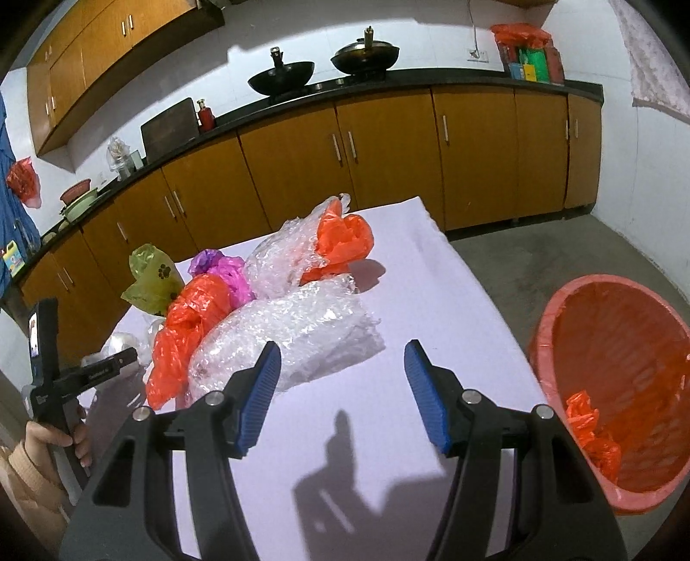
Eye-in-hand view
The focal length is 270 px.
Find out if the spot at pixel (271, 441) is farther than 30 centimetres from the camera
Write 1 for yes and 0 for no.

0

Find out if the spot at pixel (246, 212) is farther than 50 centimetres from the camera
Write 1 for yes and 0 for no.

1

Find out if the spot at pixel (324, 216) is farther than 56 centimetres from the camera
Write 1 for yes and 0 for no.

0

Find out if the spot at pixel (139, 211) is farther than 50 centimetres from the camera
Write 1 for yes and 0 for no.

1

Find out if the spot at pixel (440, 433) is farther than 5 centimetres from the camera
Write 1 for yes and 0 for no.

1

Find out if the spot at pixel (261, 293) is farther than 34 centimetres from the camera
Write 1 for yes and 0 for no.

0

